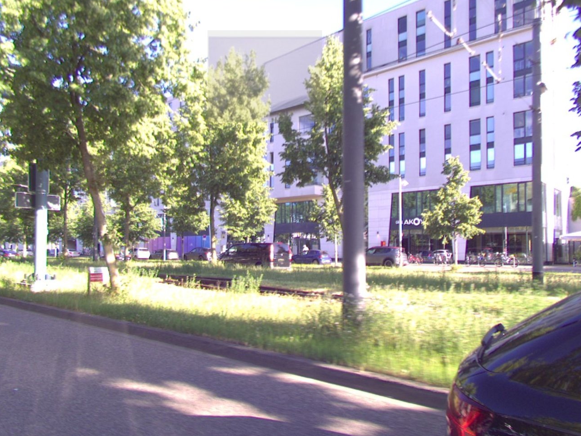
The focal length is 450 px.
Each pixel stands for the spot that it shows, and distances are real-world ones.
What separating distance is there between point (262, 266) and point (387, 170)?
23.5 ft

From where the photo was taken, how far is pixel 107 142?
39.5ft

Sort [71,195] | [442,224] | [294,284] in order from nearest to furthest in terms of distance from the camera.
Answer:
1. [294,284]
2. [442,224]
3. [71,195]

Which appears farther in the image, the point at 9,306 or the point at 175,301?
the point at 9,306

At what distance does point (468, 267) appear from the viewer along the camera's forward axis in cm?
206

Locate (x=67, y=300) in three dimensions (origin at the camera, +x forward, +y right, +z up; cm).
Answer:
(1034, -516, -185)

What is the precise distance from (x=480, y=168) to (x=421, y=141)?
6.37 metres

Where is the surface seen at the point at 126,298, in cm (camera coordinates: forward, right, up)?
(1017, -372, -178)

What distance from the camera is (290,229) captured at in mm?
55119

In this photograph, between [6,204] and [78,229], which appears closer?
[6,204]

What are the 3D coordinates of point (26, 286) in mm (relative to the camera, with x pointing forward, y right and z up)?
(13117, -7744, -1958)

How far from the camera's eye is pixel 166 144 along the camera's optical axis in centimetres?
2452

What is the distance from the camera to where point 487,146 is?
132 ft

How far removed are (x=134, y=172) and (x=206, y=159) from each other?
679 centimetres

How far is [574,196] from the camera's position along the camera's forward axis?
46546 mm

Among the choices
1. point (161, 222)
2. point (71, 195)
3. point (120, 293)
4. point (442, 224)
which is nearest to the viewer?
point (120, 293)

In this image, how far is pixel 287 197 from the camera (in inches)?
2083

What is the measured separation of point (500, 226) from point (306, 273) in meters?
26.4

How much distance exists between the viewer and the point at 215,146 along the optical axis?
90.2 feet

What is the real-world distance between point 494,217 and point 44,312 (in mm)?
37859

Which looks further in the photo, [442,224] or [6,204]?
[6,204]

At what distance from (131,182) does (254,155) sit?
9454 mm

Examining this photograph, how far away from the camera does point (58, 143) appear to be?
10.4 m
